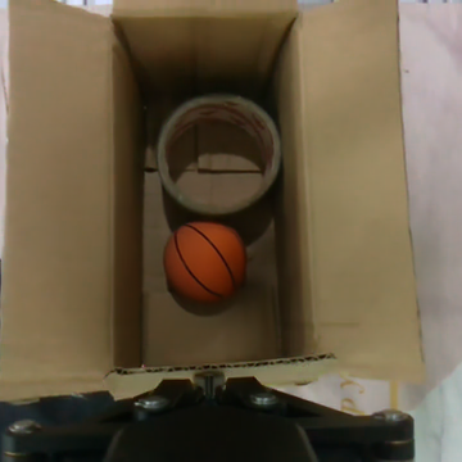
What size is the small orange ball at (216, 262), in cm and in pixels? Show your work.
True span ~ 5.7 cm
Endpoints: (164, 262), (245, 262)
Span in pixels = 245 - 164 = 81 px
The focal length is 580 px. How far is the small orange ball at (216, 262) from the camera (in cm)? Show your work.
Distance from the camera = focal length * true span / span in pixels = 580 * 5.7 / 81 = 40.8 cm
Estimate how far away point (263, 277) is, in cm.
44.7
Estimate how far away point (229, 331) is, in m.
0.44
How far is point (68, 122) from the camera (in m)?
0.30
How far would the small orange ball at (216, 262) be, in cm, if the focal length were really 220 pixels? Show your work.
Distance from the camera = focal length * true span / span in pixels = 220 * 5.7 / 81 = 15.5 cm
